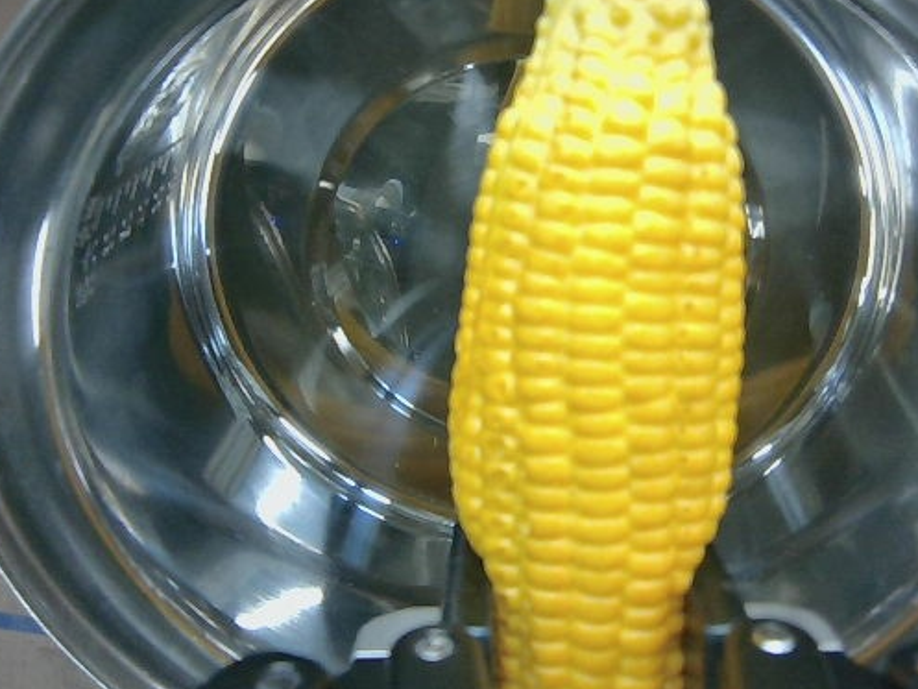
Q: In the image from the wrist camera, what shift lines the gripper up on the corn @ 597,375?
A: Move 0.0 cm to the right and 4.6 cm up to align with the corn @ 597,375.
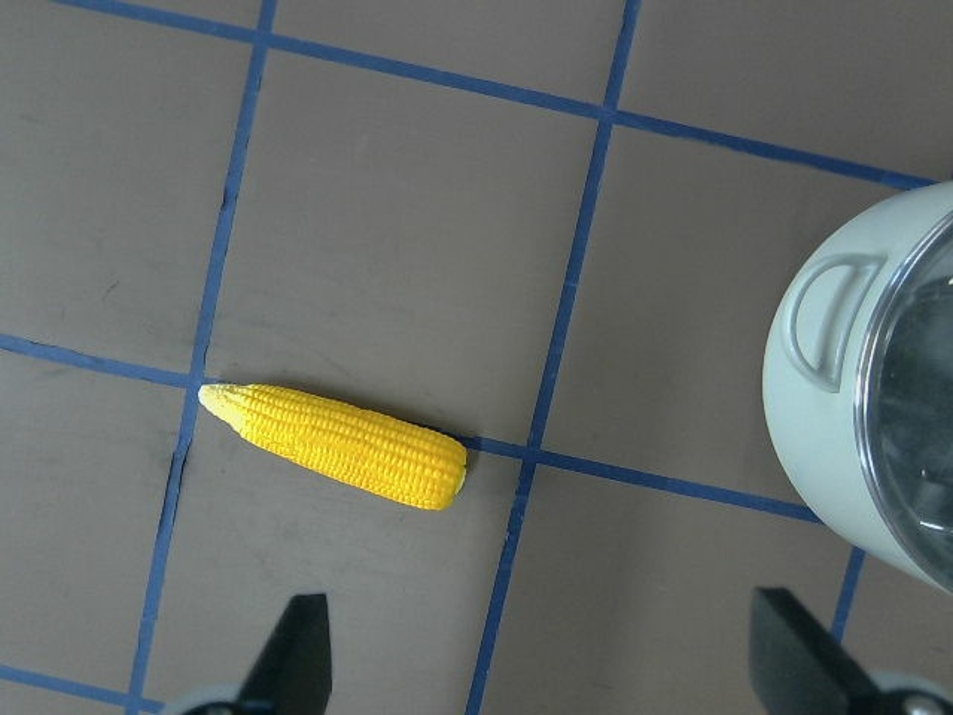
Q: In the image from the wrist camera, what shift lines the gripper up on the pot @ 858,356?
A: Move 17.6 cm to the right and 3.9 cm up to align with the pot.
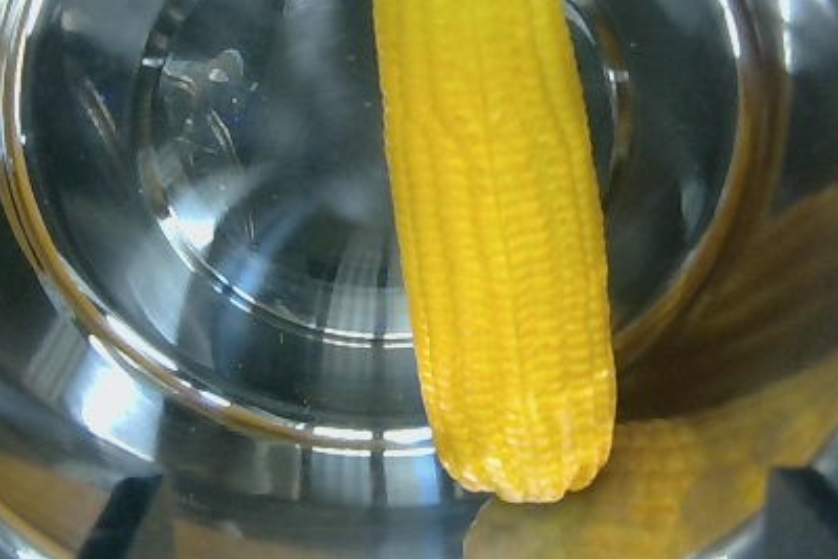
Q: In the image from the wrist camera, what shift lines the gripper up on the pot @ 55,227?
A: Move 10.0 cm to the left and 2.6 cm up to align with the pot.
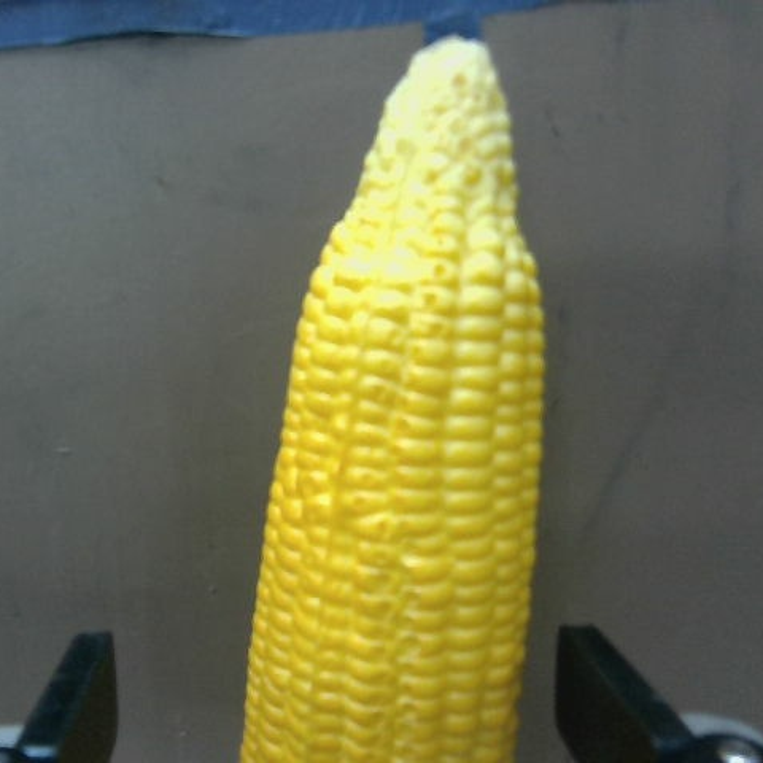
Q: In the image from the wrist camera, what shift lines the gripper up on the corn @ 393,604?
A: Move 0.6 cm to the right and 2.8 cm up to align with the corn.
